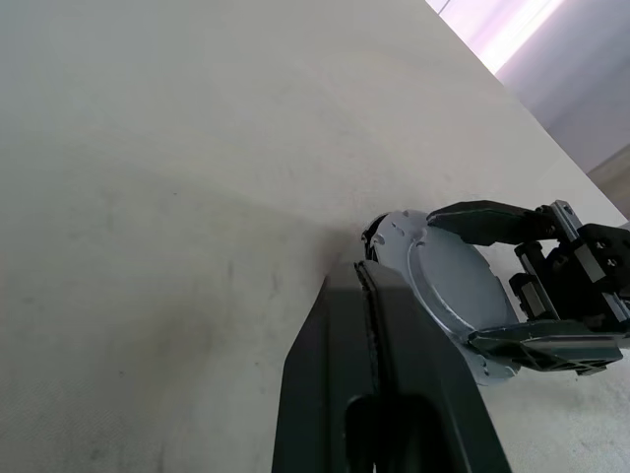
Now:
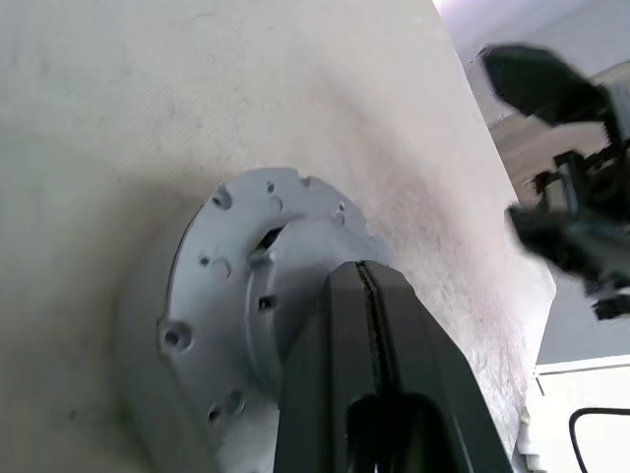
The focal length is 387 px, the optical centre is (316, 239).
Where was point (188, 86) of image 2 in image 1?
[328, 192]
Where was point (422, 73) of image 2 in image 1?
[487, 146]
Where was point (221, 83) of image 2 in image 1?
[344, 186]
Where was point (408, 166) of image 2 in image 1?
hidden
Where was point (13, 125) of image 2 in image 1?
[262, 224]
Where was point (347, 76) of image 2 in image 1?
[423, 164]
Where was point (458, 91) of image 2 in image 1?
[526, 151]
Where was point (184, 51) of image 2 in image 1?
[322, 174]
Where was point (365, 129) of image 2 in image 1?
[444, 197]
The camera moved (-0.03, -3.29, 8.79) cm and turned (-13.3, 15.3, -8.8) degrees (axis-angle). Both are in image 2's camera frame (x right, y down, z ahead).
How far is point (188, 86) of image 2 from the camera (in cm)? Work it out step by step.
Match in image 1: (328, 192)
Lens distortion: small
With the camera's turn undone = (328, 192) rotated by (13.3, -15.3, 8.8) degrees = (236, 88)
Parallax in x = 236 - 188 = 48 px
Pixels from centre = 236 - 316 = -80 px
Depth = (focal length × move right - pixels from centre × move ahead) / parallax = (387 × (-0.03) - (-80) × 8.79) / 48 = (-11.61 - (-703.2)) / 48 = 691.59 / 48 = 14.4 cm
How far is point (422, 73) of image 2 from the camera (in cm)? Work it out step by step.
Match in image 1: (487, 146)
Lens distortion: small
With the camera's turn undone = (487, 146) rotated by (13.3, -15.3, 8.8) degrees = (401, 76)
Parallax in x = 401 - 422 = -21 px
Pixels from centre = 401 - 316 = 85 px
Depth = (focal length × move right - pixels from centre × move ahead) / parallax = (387 × (-0.03) - 85 × 8.79) / (-21) = (-11.61 - 747.15) / (-21) = -758.76 / (-21) = 36.1 cm
